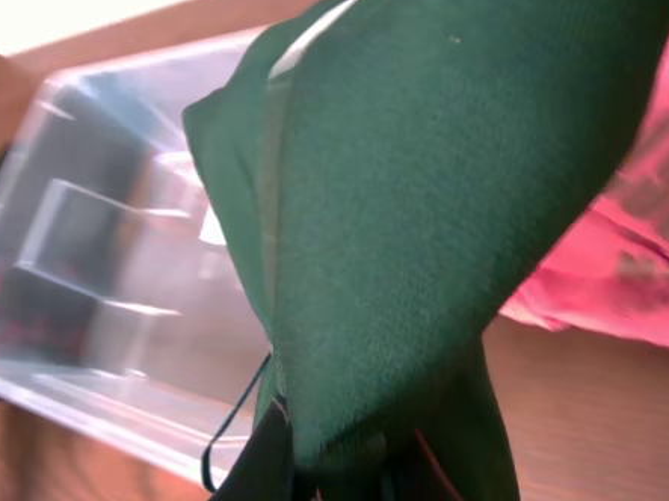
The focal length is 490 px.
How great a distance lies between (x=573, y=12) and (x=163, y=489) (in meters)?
0.446

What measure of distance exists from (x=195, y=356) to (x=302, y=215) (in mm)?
390

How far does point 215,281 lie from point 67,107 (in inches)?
8.67

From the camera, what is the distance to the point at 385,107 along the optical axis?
72 mm

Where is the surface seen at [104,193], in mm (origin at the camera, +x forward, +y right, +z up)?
(503, -235, 58)

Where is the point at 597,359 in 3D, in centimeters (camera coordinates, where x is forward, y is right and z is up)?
(28.9, 15.6, -6.5)

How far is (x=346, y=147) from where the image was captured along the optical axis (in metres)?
0.075

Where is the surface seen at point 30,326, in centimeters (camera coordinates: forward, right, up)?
(44.7, -27.8, -7.0)

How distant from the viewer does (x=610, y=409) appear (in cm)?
27.7

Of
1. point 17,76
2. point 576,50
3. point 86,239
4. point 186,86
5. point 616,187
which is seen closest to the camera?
point 576,50

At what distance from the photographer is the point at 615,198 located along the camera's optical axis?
0.275 meters

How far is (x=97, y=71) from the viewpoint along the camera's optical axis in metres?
0.444

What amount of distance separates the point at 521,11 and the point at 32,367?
0.503 m

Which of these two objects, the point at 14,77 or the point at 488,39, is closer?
the point at 488,39

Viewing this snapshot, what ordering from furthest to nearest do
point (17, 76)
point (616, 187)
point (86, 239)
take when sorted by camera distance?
point (17, 76), point (86, 239), point (616, 187)

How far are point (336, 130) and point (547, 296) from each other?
0.819 ft

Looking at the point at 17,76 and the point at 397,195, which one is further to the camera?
the point at 17,76

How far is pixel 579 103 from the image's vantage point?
0.209 feet

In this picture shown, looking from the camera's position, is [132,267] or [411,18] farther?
[132,267]

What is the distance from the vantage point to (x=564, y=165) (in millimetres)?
65

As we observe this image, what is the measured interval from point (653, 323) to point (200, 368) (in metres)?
0.341

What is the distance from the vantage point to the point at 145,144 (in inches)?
21.01

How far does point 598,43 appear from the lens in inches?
2.46
